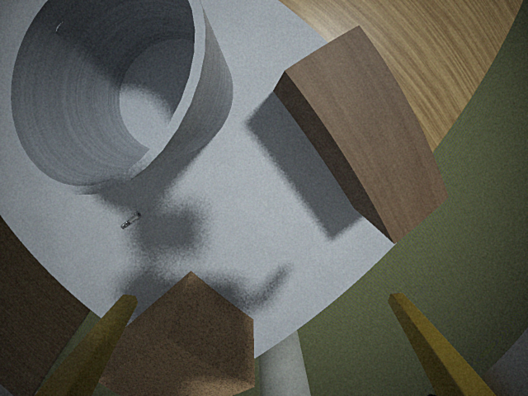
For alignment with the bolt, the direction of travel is left.
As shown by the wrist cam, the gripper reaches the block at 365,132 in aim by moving up.
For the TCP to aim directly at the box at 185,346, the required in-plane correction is 4.7 centimeters to the left and 5.9 centimeters down.
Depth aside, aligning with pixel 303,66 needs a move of 1.7 centimeters to the right and 8.9 centimeters up.
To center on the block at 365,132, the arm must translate right.
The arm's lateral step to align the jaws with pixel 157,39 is 7.0 centimeters to the left.
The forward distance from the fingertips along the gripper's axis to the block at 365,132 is 3.9 centimeters.
